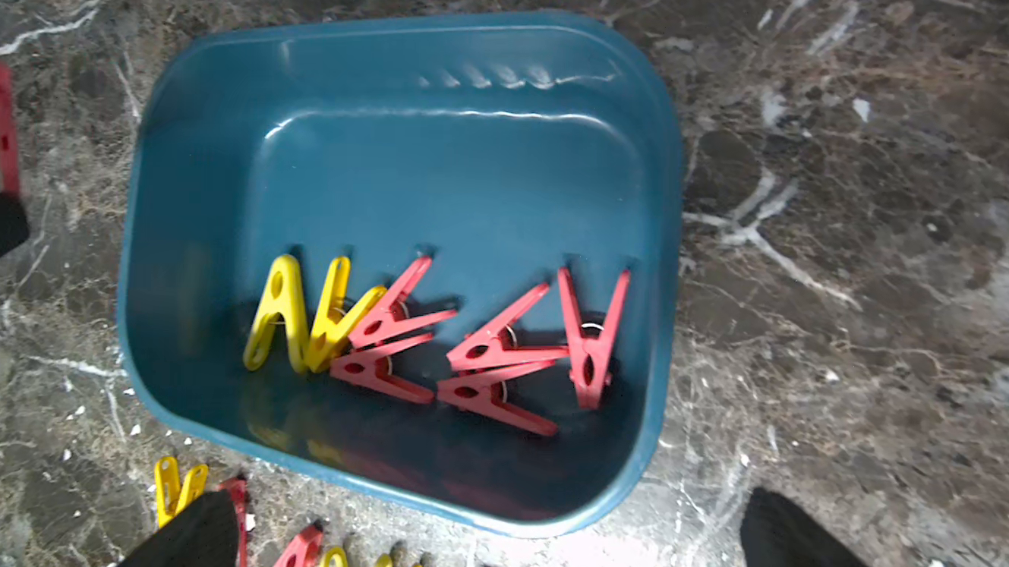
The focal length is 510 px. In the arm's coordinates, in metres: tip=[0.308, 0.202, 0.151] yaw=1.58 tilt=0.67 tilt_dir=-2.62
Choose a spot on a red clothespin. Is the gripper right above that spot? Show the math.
Red clothespin: at (591, 350)
Spot straight below the gripper: (597, 388)
Gap right in the picture ~ -0.002 m
Gap up in the picture ~ 0.015 m
Picture right, in the arm's axes = (cos(yaw), sin(yaw)) = (cos(1.58), sin(1.58)) = (-0.009, 1.000)
Picture up, in the arm's axes = (-sin(yaw), cos(yaw)) = (-1.000, -0.009)
Move = gap right * picture right + gap up * picture up = -0.002 * (-0.009, 1.000) + 0.015 * (-1.000, -0.009) = (-0.015, -0.002) m
New position = tip + move = (0.308, 0.202) + (-0.015, -0.002) = (0.293, 0.200) m
Distance to move = sqrt((-0.015)**2 + (-0.002)**2) = 0.015 m
Lined up (within 0.02 m)? 0.015 < 0.02, so yes
